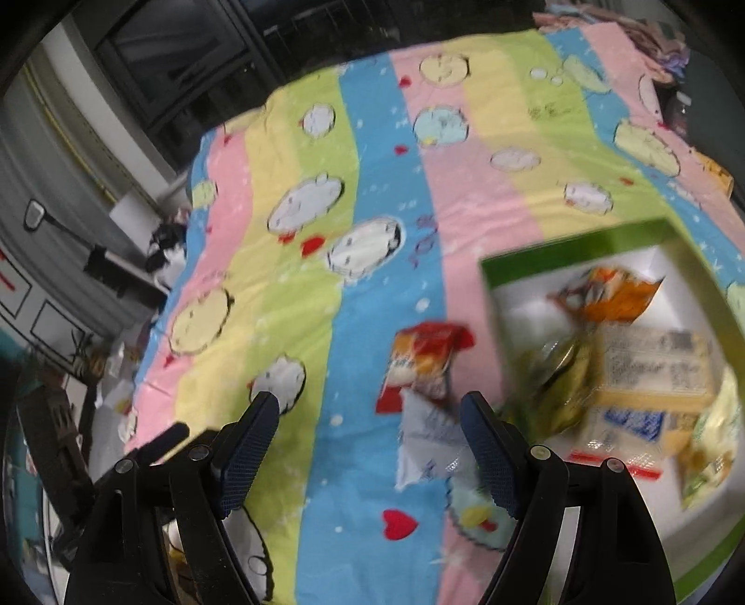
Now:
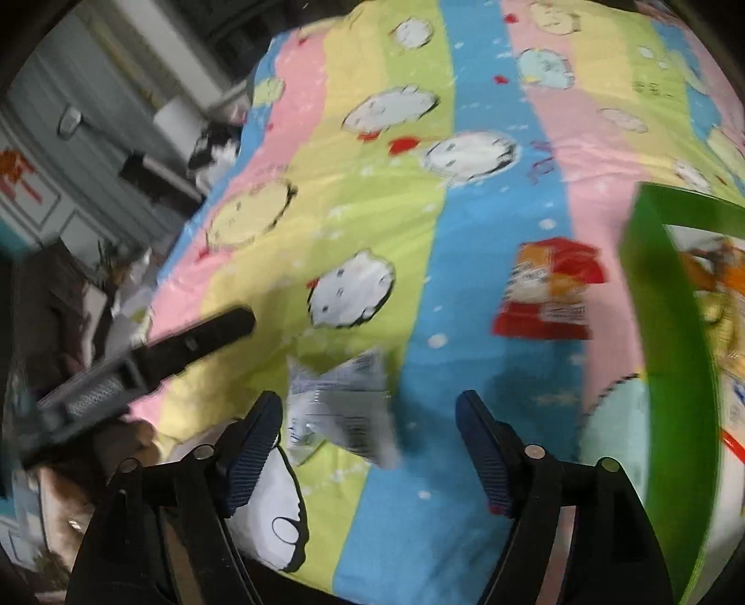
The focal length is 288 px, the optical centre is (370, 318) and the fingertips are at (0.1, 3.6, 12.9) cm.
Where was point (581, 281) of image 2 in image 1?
[442, 357]
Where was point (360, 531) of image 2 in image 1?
[304, 559]
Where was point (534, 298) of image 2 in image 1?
[404, 381]
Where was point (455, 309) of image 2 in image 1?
[347, 395]
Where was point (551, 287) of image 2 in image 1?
[417, 369]
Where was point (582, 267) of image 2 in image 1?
[442, 344]
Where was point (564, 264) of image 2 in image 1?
[425, 347]
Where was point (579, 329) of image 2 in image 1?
[440, 399]
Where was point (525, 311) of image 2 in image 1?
[397, 392]
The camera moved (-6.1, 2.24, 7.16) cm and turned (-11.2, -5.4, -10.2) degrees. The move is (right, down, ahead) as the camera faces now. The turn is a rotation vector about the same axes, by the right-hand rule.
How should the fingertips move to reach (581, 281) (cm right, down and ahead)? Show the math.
Same point in image 1: (442, 357)
Lens distortion: too large to triangulate
Estimated depth ≈ 14.5 cm
Right of the camera ≈ 13.4 cm
Down from the camera ≈ -2.3 cm
Offset = (right, down, depth) − fingertips = (13.4, -2.3, 14.5) − (0.1, 3.6, 12.9) = (13.3, -5.9, 1.6) cm
If I closed now, would that point be between the fingertips? no
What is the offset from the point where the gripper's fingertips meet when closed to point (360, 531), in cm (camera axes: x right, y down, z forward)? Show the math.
Same point in image 1: (304, 559)
Lens distortion: too large to triangulate
Estimated depth ≈ 13.5 cm
Right of the camera ≈ -0.6 cm
Down from the camera ≈ 12.6 cm
Offset = (right, down, depth) − fingertips = (-0.6, 12.6, 13.5) − (0.1, 3.6, 12.9) = (-0.7, 9.0, 0.6) cm
If I closed now, would that point be between the fingertips? no
